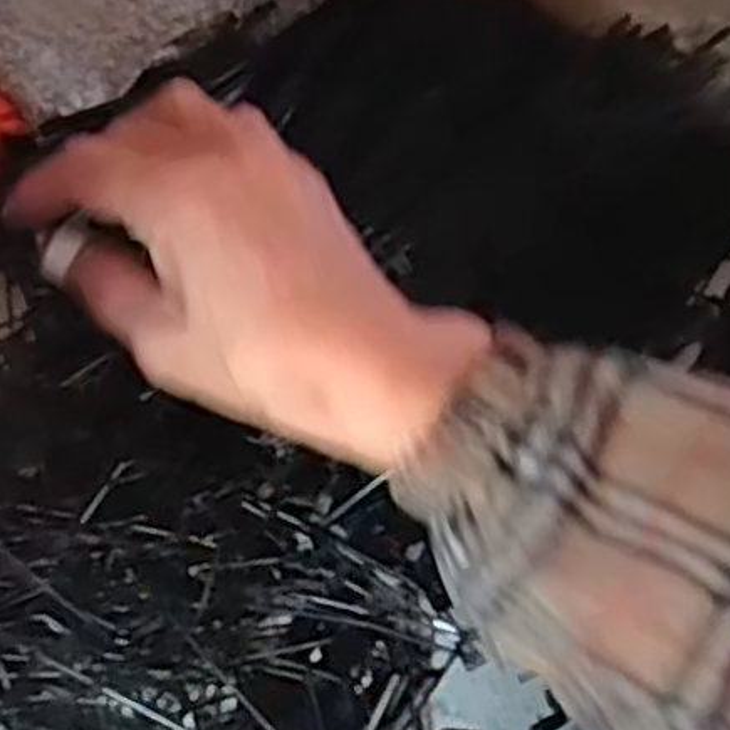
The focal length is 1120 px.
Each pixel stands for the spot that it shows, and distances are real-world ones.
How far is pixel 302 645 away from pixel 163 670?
0.153 feet

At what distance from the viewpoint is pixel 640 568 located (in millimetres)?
284

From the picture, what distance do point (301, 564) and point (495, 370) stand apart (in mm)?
128

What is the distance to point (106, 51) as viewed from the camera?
0.514 m

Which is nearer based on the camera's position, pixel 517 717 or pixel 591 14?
pixel 517 717

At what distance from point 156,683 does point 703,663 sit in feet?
0.571

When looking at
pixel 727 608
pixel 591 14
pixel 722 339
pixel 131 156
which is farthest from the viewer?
pixel 591 14

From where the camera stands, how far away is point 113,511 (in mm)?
391

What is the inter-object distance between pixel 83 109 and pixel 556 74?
8.10 inches

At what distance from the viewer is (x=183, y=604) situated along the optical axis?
37.4cm

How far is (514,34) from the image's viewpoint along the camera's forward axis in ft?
1.514

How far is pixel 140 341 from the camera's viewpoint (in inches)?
13.01

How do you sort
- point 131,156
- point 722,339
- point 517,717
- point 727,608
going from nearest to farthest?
1. point 727,608
2. point 131,156
3. point 517,717
4. point 722,339

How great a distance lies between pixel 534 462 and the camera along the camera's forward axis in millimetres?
287

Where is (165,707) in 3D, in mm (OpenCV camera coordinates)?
(-64, 109, 361)

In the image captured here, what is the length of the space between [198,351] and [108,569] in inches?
4.10

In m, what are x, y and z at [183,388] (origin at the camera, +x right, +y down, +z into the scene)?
(-0.053, 0.007, 0.328)

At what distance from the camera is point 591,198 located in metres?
0.467

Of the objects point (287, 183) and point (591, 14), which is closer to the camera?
point (287, 183)

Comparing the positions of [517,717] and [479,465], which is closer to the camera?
[479,465]

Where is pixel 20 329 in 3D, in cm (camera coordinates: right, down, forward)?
(-14.9, -1.5, 47.8)

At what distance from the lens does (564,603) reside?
286 millimetres

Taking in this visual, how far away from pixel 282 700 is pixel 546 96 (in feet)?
0.840
